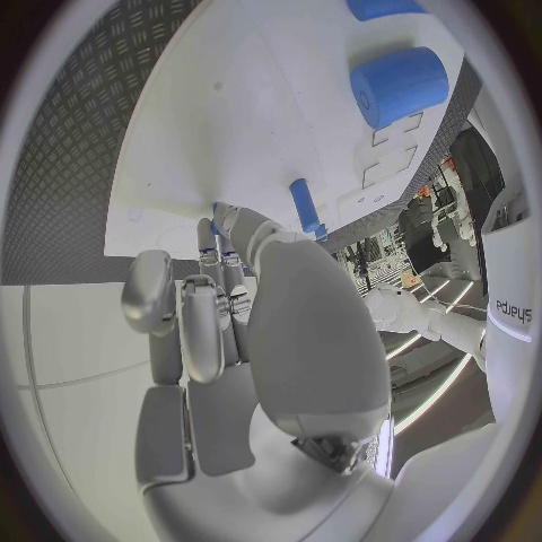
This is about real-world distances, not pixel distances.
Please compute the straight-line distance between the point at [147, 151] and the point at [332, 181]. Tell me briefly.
Around 6.8 in, point to point.
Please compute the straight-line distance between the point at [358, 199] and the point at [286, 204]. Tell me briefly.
Around 5.1 in, point to point.
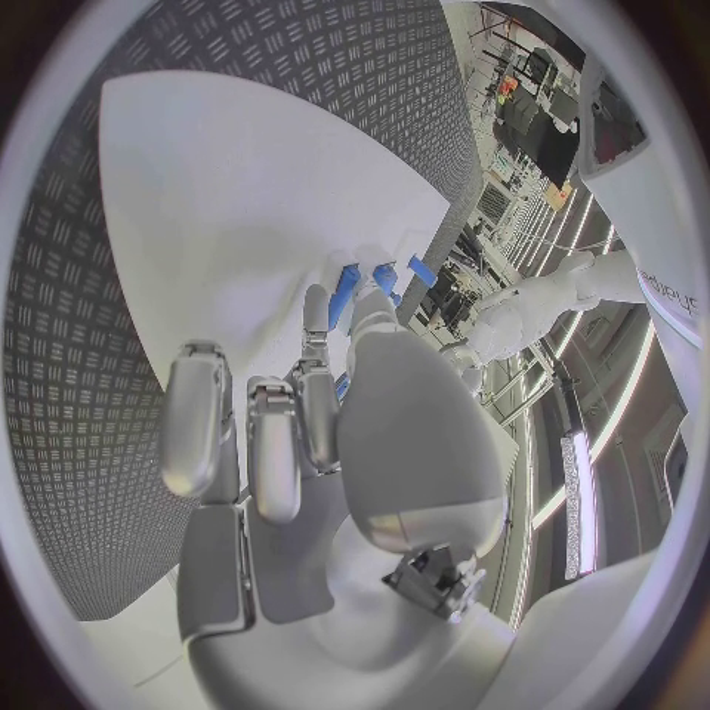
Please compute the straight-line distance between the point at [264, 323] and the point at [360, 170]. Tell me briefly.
Around 3.6 in, point to point.
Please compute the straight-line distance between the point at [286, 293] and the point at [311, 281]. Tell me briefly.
Around 0.8 in, point to point.
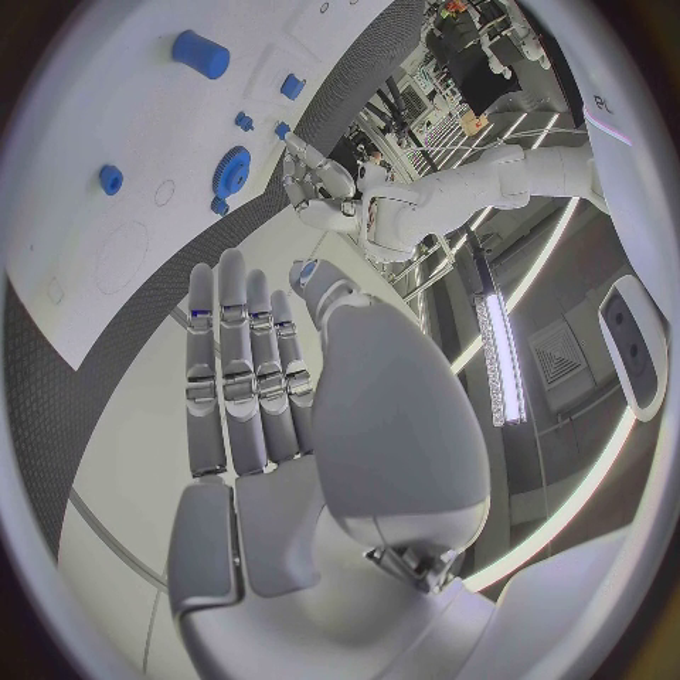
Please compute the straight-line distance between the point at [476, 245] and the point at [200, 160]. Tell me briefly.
Around 30.9 in, point to point.
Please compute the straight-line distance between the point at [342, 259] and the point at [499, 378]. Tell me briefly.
Around 35.0 in, point to point.
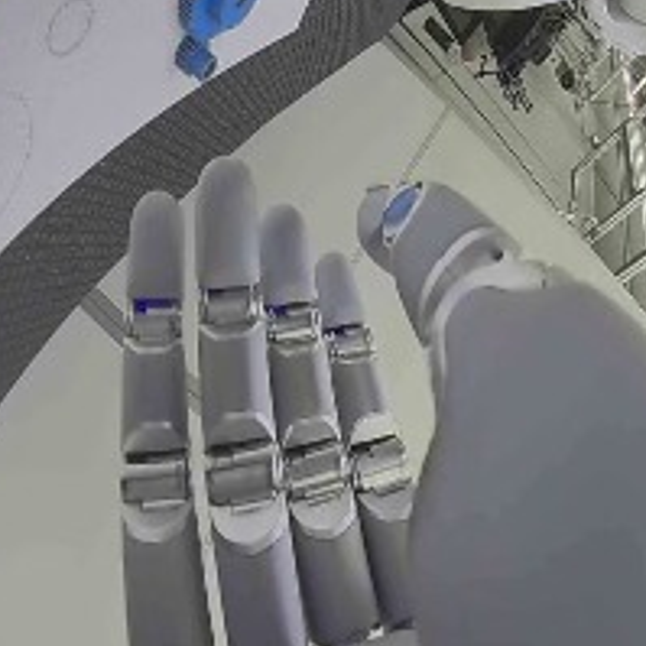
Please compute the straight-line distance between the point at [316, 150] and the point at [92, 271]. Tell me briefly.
Around 27.4 in, point to point.
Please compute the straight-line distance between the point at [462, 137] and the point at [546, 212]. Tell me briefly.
Around 11.1 in, point to point.
